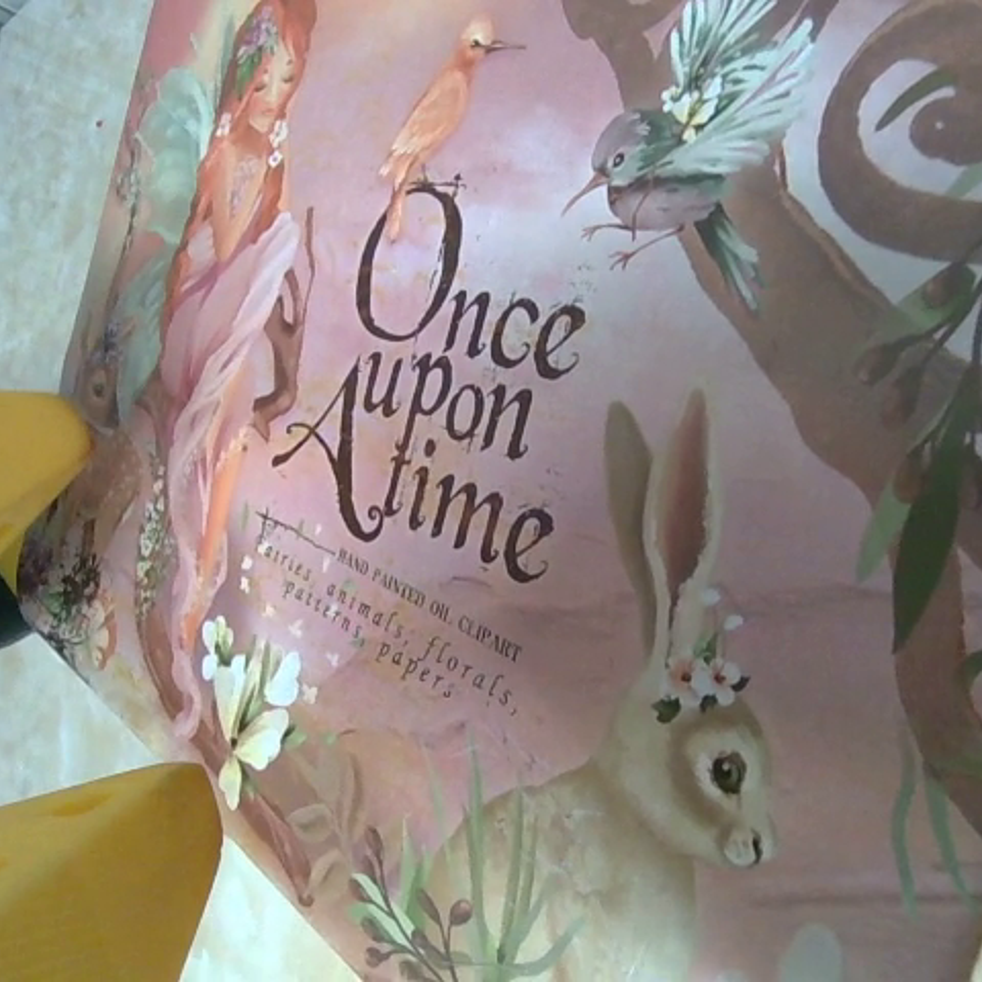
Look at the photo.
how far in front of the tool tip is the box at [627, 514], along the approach Roughly 0.8 in.
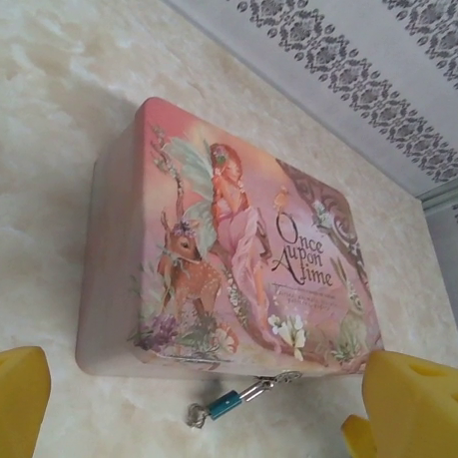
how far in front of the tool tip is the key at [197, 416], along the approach Roughly 5.2 in.
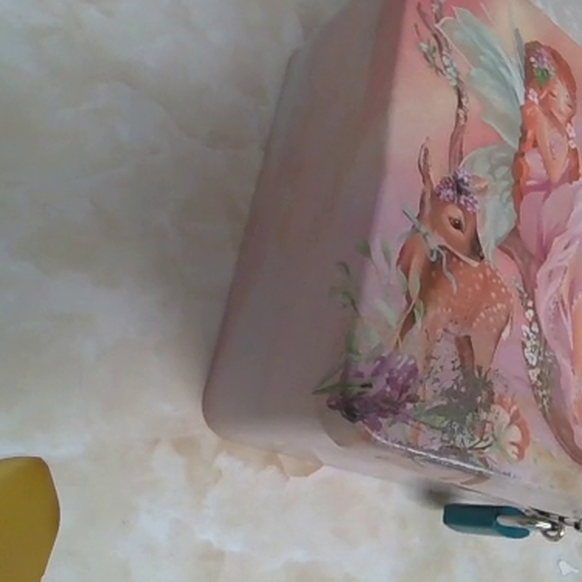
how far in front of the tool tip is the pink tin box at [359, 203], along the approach Roughly 3.4 in.
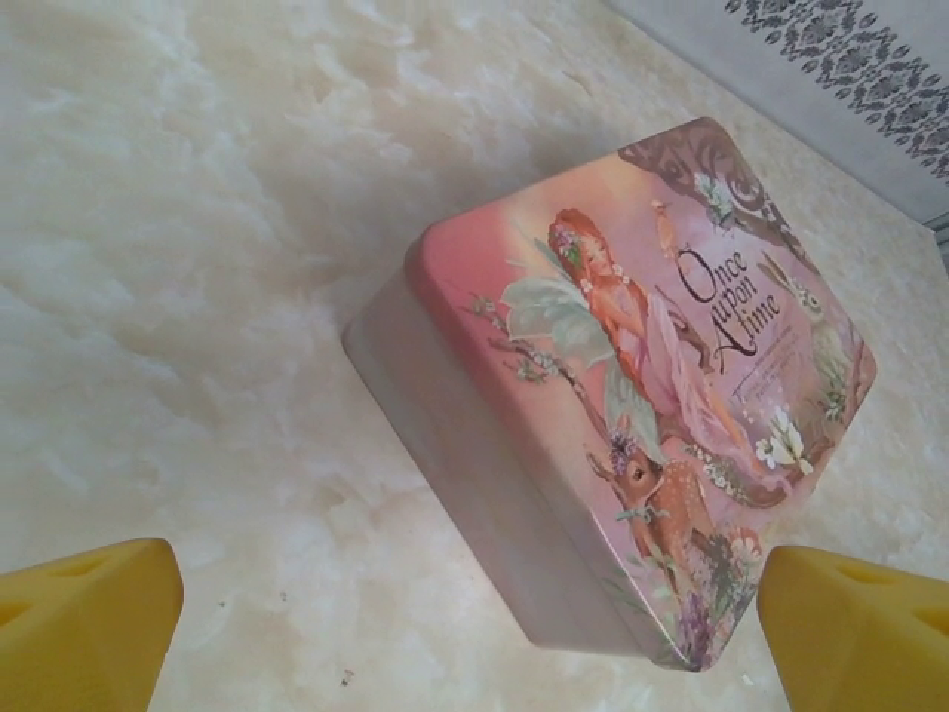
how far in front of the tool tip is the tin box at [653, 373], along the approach Roughly 5.4 in.
